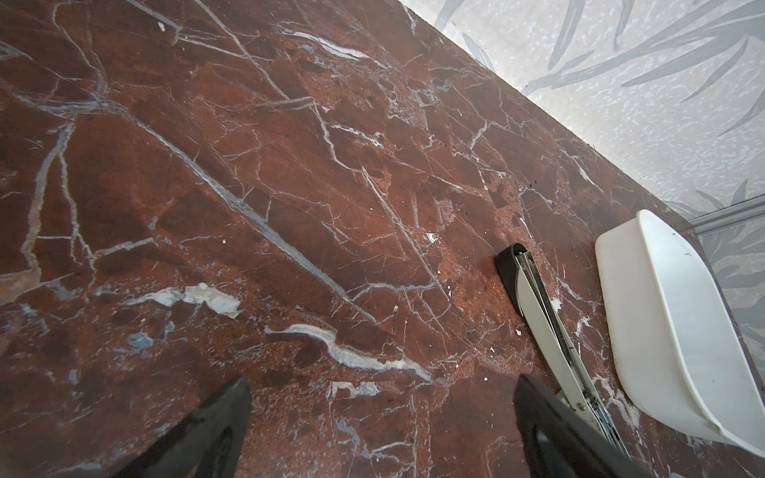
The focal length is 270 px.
Query: Along the gripper's pointing direction, would the white tub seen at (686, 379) lie beyond a 4 cm advance?
Result: yes
Query: Which direction and how far sideways to align the fingertips with the white tub?
Result: 28.6 cm right
